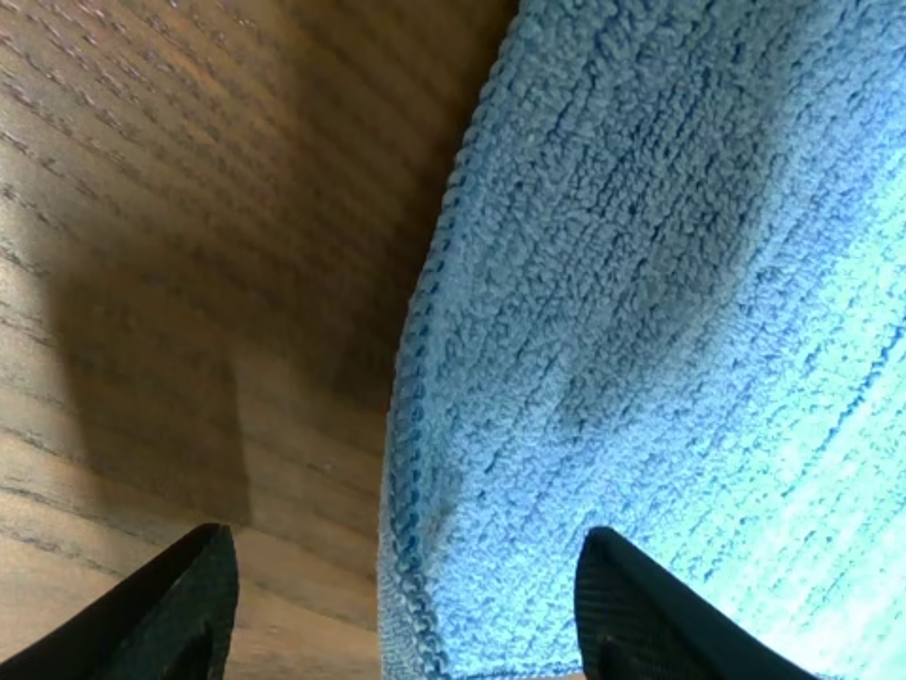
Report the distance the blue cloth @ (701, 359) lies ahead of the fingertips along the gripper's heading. Approximately 3.7 cm.
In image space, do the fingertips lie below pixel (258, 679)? No.
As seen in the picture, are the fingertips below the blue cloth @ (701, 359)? Yes.
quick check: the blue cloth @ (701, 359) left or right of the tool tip Right.
